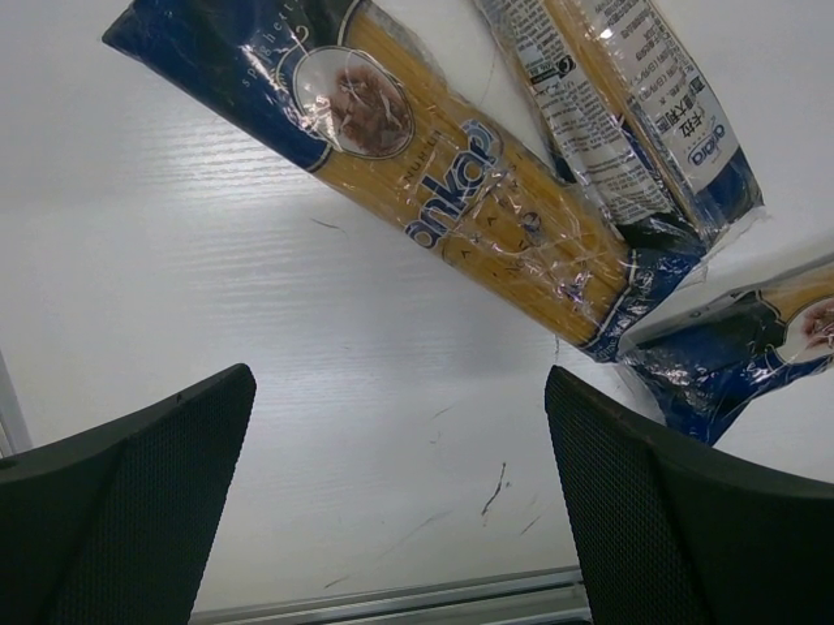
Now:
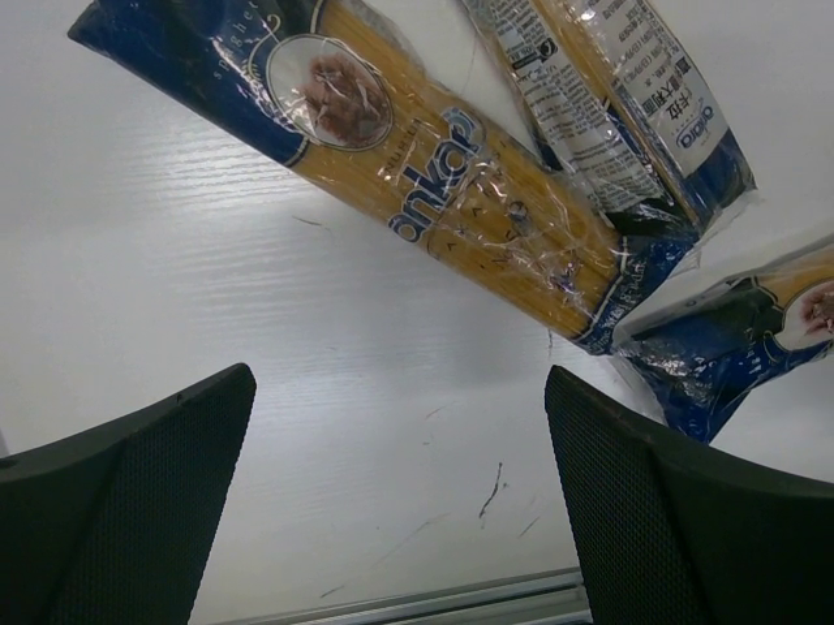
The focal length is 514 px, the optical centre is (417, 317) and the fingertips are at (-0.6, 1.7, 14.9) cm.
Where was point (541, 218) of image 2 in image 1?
[553, 229]
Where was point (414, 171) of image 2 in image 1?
[433, 181]
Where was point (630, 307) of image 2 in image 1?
[636, 318]
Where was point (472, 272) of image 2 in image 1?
[484, 279]
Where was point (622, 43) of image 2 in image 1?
[638, 62]
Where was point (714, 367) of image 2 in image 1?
[716, 378]
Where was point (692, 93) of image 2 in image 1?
[705, 111]
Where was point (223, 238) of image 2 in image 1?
[243, 238]
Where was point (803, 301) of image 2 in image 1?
[805, 316]
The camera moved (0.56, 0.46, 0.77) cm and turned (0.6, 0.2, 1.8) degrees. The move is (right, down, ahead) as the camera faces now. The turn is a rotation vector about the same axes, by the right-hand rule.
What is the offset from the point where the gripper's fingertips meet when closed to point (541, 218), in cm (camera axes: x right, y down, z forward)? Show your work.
Same point in image 1: (553, 229)
Lens distortion: small, but the point shifts too little to triangulate reliably
Depth by eye ≈ 23.2 cm
Right of the camera = (x - centre x) × depth / focal length = (541 - 417) × 23.2 / 514 = 5.6 cm
Down from the camera = (y - centre y) × depth / focal length = (218 - 317) × 23.2 / 514 = -4.5 cm
From the fingertips = (right, down, depth) - fingertips = (5.6, -4.5, 23.2) - (-0.6, 1.7, 14.9) = (6.2, -6.2, 8.3) cm
Between the fingers? no
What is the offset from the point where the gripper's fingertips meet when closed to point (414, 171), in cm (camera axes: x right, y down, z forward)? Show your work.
Same point in image 1: (433, 181)
Lens distortion: small
With the camera's turn undone = (433, 181) rotated by (-0.6, -0.2, -1.8) degrees = (427, 186)
Parallax in y = 186 - 171 = 15 px
Pixels from centre = 186 - 317 = -131 px
Depth = (focal length × move down - pixels from centre × move ahead) / parallax = (514 × 0.46 - (-131) × 0.77) / 15 = (236.44 - (-100.87)) / 15 = 337.31 / 15 = 22.5 cm
Right of the camera = (x - centre x) × depth / focal length = (414 - 417) × 22.5 / 514 = -0.1 cm
Down from the camera = (y - centre y) × depth / focal length = (171 - 317) × 22.5 / 514 = -6.4 cm
From the fingertips = (right, down, depth) - fingertips = (-0.1, -6.4, 22.5) - (-0.6, 1.7, 14.9) = (0.5, -8.1, 7.6) cm
Between the fingers? no
